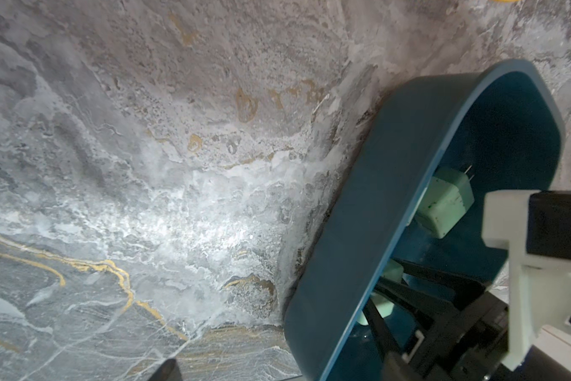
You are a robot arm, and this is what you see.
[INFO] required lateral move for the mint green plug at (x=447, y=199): Right.
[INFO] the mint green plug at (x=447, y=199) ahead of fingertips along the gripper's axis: 143 millimetres.
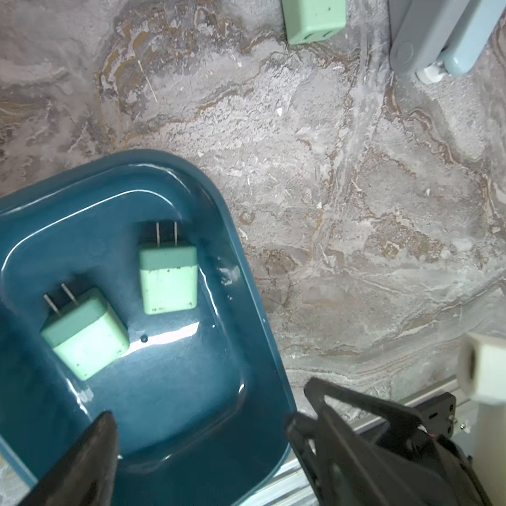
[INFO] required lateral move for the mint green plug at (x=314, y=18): Right.
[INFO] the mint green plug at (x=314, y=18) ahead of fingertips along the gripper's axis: 186 millimetres.
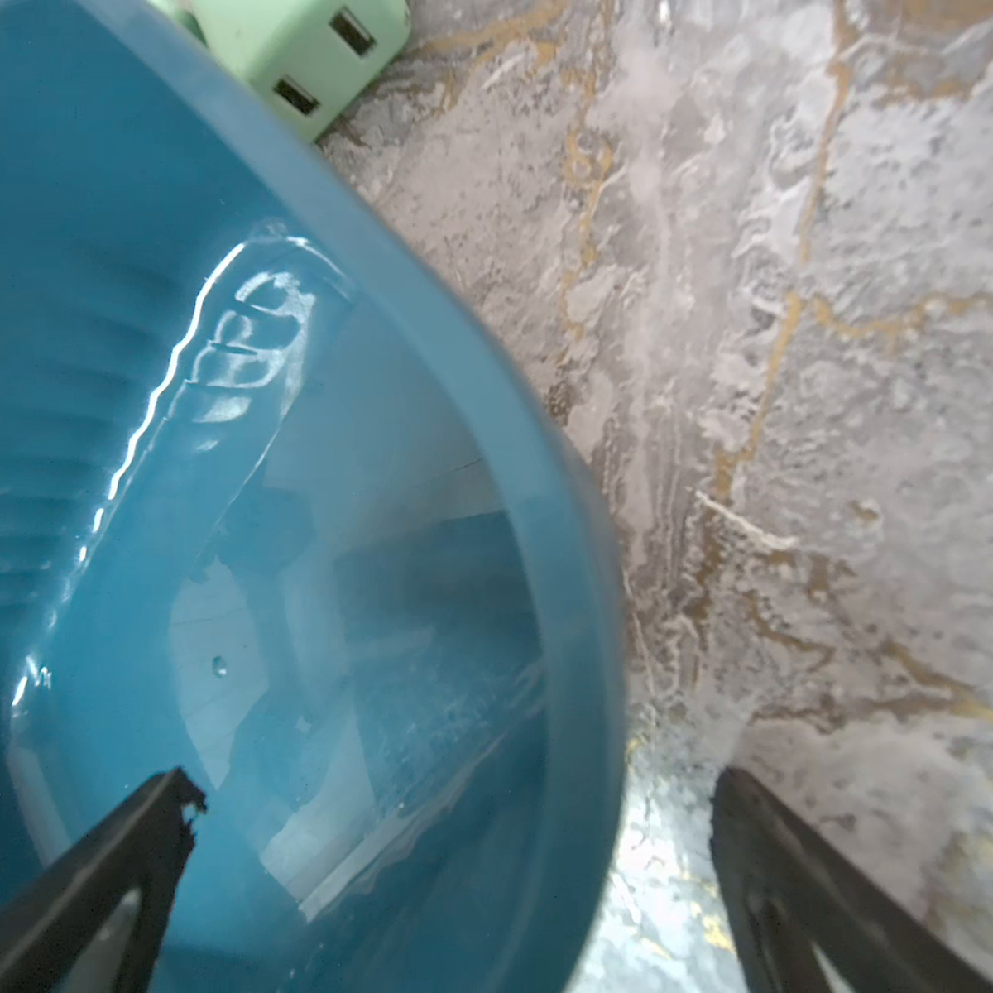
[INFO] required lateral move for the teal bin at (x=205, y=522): Left.
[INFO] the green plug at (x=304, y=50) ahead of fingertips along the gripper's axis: 82 millimetres.
